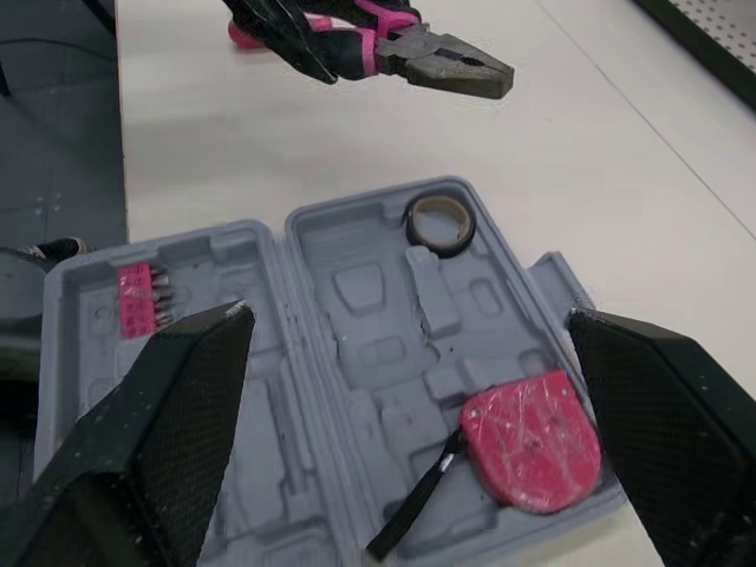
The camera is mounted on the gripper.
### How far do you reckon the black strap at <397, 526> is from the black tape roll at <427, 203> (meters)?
0.18 meters

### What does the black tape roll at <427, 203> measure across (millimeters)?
42 millimeters

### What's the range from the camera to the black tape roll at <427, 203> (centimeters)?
29 centimeters

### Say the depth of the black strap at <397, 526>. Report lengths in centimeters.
19 centimeters

